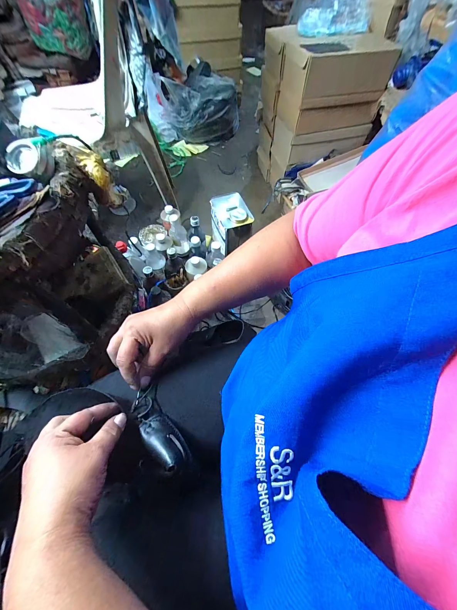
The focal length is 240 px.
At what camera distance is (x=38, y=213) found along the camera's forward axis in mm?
319

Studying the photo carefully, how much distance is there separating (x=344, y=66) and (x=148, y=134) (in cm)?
65.3

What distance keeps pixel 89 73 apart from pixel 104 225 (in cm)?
87.5

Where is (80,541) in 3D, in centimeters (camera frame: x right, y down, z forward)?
(-10.2, 16.3, 16.7)

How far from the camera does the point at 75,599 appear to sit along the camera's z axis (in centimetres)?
14.1

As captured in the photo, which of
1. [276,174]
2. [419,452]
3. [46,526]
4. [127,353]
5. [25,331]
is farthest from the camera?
[276,174]

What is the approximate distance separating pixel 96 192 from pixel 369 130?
40.61 inches

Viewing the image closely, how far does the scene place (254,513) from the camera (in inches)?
6.49

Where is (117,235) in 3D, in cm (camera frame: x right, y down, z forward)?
(-47.1, -29.4, 103.1)

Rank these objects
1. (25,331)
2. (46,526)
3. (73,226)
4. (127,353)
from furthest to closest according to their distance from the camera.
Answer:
(25,331) > (73,226) > (127,353) > (46,526)

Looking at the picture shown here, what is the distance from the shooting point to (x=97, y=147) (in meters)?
0.727

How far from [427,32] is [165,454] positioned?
124.7cm

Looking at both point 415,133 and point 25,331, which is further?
point 25,331

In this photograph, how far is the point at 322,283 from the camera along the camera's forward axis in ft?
0.649

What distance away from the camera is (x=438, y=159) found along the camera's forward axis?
155mm

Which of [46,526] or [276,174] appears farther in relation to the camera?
[276,174]

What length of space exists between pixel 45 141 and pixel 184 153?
1097 mm

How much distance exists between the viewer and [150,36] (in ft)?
1.998

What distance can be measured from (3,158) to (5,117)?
889mm

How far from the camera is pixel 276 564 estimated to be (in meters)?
0.152

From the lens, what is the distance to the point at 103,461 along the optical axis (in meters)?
0.213

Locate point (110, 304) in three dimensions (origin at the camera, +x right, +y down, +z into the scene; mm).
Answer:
(-267, 0, 547)

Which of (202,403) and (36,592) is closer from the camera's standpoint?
(36,592)
